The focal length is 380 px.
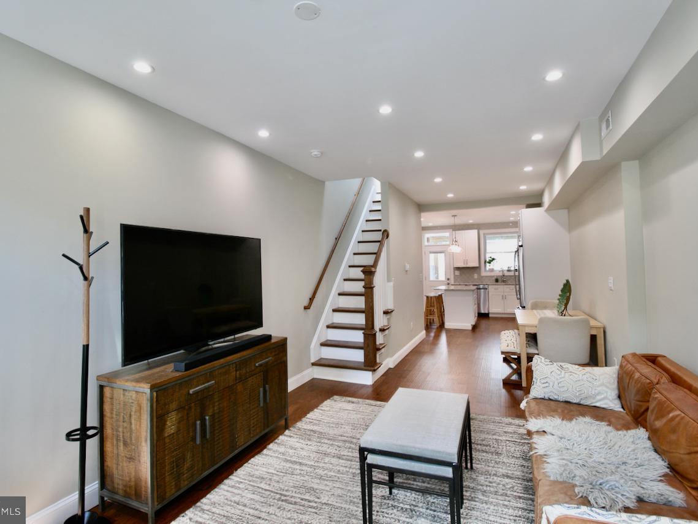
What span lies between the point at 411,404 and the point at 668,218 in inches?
84.7

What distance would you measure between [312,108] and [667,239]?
2691 millimetres

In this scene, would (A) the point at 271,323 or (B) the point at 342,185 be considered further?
(B) the point at 342,185

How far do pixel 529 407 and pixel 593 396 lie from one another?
1.32 ft

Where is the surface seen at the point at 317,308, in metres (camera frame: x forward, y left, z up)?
(5.10, 0.43, -0.63)

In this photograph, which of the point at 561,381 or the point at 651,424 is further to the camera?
the point at 561,381

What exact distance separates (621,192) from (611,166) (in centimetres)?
31

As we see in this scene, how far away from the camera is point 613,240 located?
138 inches

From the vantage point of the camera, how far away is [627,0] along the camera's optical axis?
1.80m

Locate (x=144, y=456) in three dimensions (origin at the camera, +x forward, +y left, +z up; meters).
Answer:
(2.02, 1.12, -1.07)

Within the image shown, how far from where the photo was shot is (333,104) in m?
2.83

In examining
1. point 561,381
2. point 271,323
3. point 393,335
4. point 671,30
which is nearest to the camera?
point 671,30

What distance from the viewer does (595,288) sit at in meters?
4.28

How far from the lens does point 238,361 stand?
2.72m

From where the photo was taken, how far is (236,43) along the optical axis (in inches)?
79.5

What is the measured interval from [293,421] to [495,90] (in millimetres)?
3180

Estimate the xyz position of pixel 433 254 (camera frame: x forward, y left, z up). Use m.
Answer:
(11.88, -2.61, 0.21)

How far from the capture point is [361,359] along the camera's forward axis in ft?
16.2

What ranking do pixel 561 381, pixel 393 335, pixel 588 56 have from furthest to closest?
pixel 393 335, pixel 561 381, pixel 588 56

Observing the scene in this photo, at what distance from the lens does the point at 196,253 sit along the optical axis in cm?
265

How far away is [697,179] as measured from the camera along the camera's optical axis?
89.0 inches

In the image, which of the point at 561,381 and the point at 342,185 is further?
the point at 342,185

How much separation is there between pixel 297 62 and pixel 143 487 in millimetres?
2575
